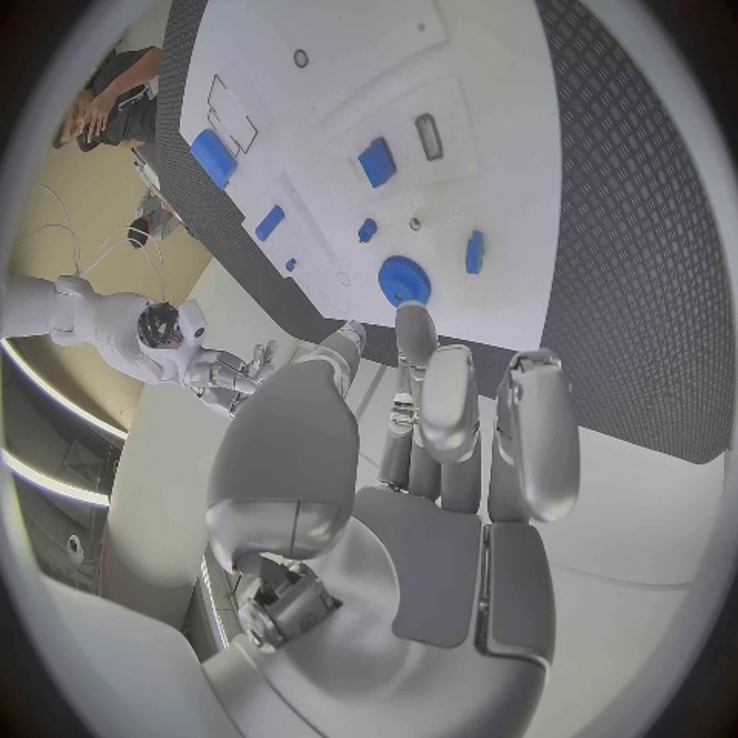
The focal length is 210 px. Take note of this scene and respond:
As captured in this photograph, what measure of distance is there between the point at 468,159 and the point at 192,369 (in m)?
0.36

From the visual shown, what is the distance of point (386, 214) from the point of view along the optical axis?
0.17 metres

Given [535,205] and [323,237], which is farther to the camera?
[323,237]

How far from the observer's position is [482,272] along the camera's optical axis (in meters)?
0.16

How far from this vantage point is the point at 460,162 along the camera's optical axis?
0.10 m

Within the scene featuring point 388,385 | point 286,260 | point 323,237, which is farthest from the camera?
point 388,385

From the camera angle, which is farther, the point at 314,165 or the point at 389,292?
the point at 389,292

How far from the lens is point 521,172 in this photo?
0.09 m

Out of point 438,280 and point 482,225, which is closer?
point 482,225

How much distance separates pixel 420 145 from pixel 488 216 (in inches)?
2.40

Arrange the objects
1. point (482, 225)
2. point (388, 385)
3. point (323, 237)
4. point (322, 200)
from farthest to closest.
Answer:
1. point (388, 385)
2. point (323, 237)
3. point (322, 200)
4. point (482, 225)

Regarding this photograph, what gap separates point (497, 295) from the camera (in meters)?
0.17

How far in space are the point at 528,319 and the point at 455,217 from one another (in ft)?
0.34

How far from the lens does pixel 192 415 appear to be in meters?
0.90

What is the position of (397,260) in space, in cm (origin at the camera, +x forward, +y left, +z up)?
(19.5, -2.4, 8.8)

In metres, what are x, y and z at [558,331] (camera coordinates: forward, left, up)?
(0.152, -0.179, 0.030)

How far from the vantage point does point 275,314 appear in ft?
1.98

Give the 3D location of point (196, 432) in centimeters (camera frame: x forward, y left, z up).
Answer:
(90.8, 99.9, -28.1)

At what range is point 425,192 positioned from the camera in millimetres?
132

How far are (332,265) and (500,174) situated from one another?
212 millimetres

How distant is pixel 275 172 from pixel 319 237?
0.261 ft

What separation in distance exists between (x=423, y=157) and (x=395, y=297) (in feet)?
0.41

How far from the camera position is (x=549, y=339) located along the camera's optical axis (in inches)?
6.50
